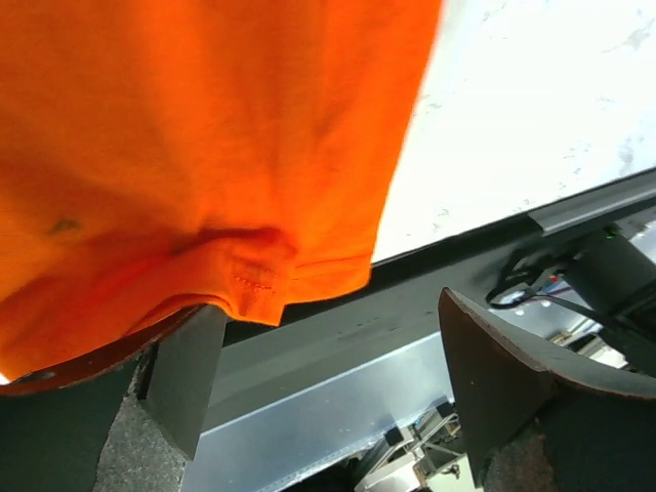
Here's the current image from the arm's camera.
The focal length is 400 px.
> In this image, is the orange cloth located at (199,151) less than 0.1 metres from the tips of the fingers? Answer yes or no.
Yes
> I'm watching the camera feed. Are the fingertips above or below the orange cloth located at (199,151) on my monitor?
Below
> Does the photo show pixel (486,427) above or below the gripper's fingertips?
Below
